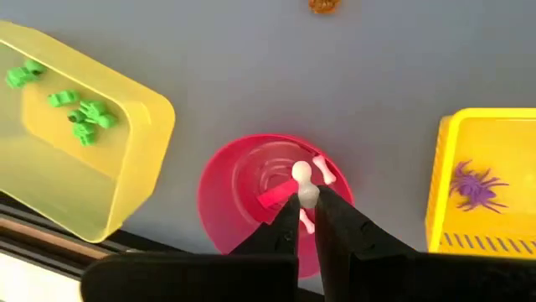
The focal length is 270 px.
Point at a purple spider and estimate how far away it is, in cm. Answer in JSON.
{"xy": [467, 183], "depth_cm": 19.8}
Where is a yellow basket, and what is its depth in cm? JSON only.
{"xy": [85, 184], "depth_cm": 26.7}
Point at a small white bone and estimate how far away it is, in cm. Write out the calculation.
Pixel: (319, 160)
Edge pixels: (316, 156), (331, 182)
Size in the image = sqrt((331 - 316)^2 + (182 - 156)^2) = 30 px
Actual size ≈ 2.5 cm
Distance from the camera = focal length * actual size / size in the image = 270 * 2.5 / 30 = 22.5 cm
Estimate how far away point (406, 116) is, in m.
0.201
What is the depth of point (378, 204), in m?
0.225
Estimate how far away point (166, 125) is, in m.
0.227
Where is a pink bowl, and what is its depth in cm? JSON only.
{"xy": [248, 168], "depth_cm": 23.9}
